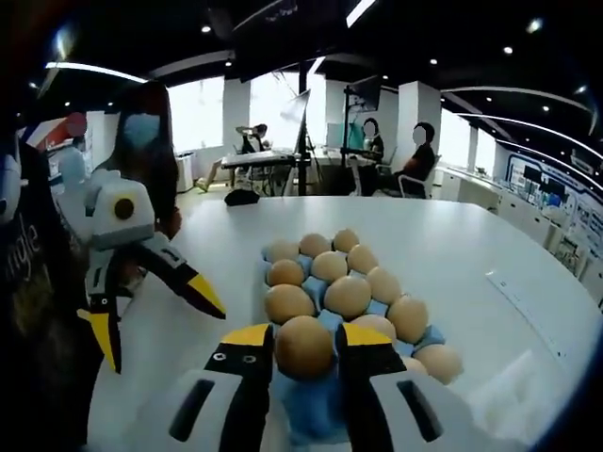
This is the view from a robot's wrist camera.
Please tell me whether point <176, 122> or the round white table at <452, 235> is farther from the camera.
Point <176, 122>
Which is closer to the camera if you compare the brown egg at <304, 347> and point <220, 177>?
The brown egg at <304, 347>
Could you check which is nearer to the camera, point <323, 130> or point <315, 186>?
Point <315, 186>
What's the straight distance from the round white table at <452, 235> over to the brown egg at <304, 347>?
46.7 cm
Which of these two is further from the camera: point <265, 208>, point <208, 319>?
Point <265, 208>
